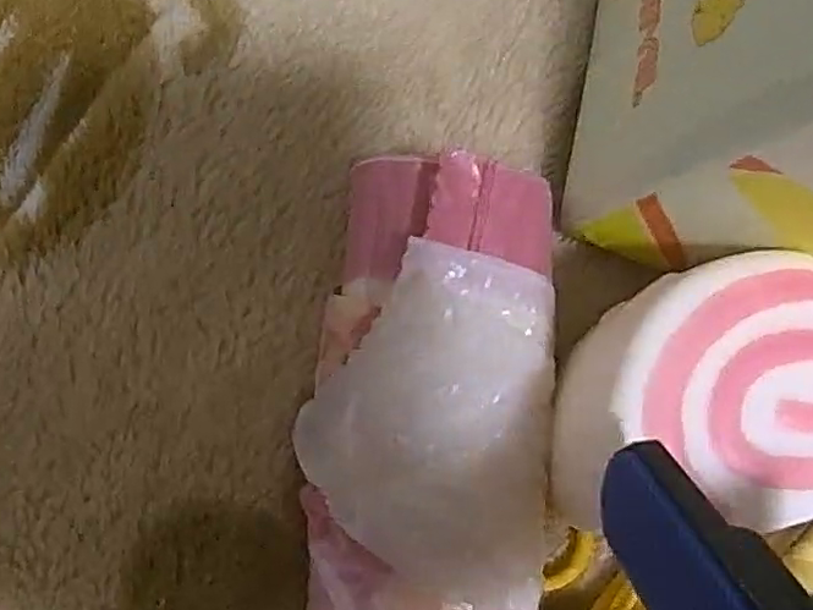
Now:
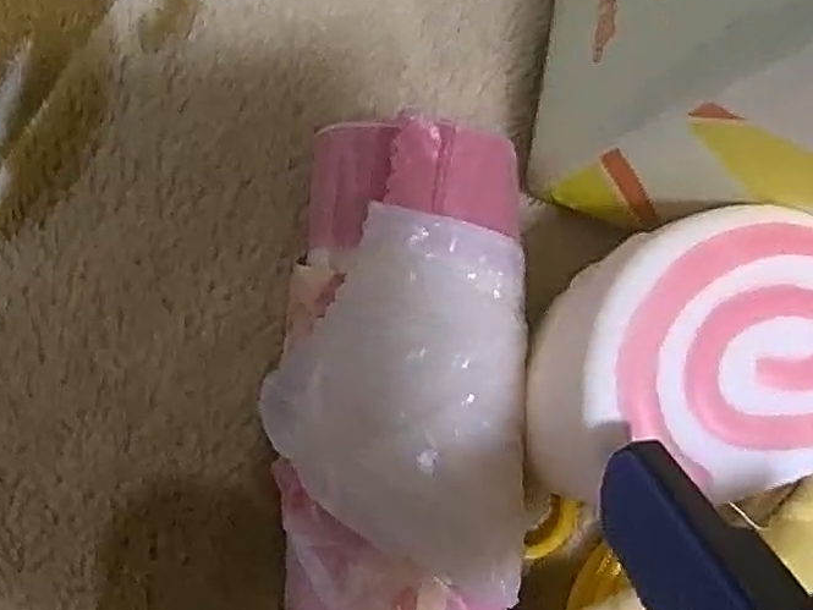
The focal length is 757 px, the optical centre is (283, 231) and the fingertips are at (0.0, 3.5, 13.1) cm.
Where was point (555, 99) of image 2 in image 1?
[591, 139]
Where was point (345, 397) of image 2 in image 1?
[377, 428]
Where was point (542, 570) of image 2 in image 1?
[558, 601]
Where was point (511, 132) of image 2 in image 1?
[546, 170]
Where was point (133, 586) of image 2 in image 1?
[157, 607]
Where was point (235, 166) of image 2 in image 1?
[272, 194]
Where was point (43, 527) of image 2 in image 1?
[68, 545]
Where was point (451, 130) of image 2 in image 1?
[491, 168]
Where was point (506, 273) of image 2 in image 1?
[539, 310]
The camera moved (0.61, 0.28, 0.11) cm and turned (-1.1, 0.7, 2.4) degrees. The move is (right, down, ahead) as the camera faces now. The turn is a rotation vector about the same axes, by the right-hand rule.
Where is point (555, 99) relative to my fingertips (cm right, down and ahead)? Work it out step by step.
Match in image 1: (591, 139)
Lens distortion: too large to triangulate
Depth by eye ≈ 16.0 cm
Right of the camera ≈ 6.1 cm
Down from the camera ≈ -3.0 cm
From the fingertips = (right, down, depth) − fingertips = (6.1, -3.0, 16.0) − (0.0, 3.5, 13.1) = (6.1, -6.5, 2.9) cm
Is that point where the fingertips would close? no
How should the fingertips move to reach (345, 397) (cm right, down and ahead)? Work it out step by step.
Match in image 1: (377, 428)
Lens distortion: too large to triangulate
Depth by eye ≈ 13.0 cm
Right of the camera = (x − centre x) × depth ÷ focal length = (345 − 283) × 13.0 ÷ 757 = 1.1 cm
Down from the camera = (y − centre y) × depth ÷ focal length = (397 − 231) × 13.0 ÷ 757 = 2.9 cm
From the fingertips = (right, down, depth) − fingertips = (1.1, 2.9, 13.0) − (0.0, 3.5, 13.1) = (1.1, -0.6, -0.1) cm
Is that point where the fingertips would close? yes
